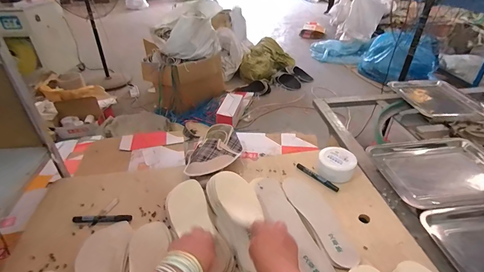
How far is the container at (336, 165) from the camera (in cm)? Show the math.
Opposite edges: (316, 165), (357, 165)
Real size across the line of sight ≈ 11.5 cm
Size in the image = 357 - 316 = 41 px
Focal length ≈ 270 px
Depth = focal length × real size / size in the image = 270 × 11.5 / 41 = 75.7 cm
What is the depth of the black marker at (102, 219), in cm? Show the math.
Opposite edges: (72, 220), (132, 219)
Real size across the line of sight ≈ 14.4 cm
Size in the image = √((132 - 72)² + (220 - 219)²) = 60 px
Depth = focal length × real size / size in the image = 270 × 14.4 / 60 = 64.8 cm
